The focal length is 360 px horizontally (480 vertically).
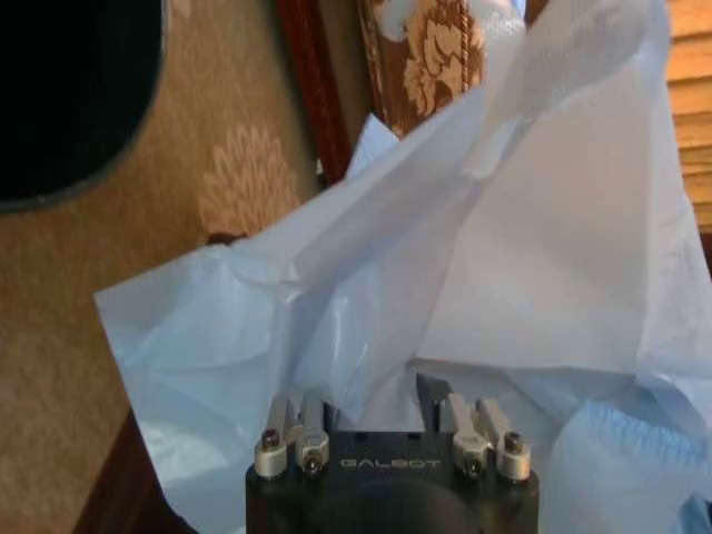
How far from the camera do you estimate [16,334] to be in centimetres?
36.5

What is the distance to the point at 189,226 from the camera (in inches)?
23.64

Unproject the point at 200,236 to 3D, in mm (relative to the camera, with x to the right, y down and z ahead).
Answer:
(-278, -44, 624)

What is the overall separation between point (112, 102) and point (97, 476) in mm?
381

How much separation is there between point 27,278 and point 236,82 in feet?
1.488

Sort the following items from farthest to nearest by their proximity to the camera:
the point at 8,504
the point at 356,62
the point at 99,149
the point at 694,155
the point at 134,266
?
1. the point at 694,155
2. the point at 356,62
3. the point at 134,266
4. the point at 8,504
5. the point at 99,149

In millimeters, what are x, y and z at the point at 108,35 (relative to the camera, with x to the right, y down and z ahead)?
(-174, -121, 247)

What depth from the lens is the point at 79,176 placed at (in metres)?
0.202

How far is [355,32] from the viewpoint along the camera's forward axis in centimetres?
73.8

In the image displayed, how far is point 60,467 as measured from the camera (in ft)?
1.330

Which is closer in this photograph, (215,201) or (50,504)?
(50,504)

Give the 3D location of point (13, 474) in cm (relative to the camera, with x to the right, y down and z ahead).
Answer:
(-35.2, 15.5, 36.5)

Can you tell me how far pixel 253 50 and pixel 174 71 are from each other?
0.779 ft

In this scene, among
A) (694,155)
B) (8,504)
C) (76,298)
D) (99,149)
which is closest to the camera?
(99,149)

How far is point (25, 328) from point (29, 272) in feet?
0.145

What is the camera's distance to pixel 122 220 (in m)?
0.481

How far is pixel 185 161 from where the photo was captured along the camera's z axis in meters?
0.590

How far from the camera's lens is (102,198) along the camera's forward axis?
1.489 feet

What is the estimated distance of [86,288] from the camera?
1.421ft

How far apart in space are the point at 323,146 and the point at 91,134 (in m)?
0.700

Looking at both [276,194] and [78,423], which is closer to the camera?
[78,423]

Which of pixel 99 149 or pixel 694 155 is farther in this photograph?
pixel 694 155

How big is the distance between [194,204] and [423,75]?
0.447 m
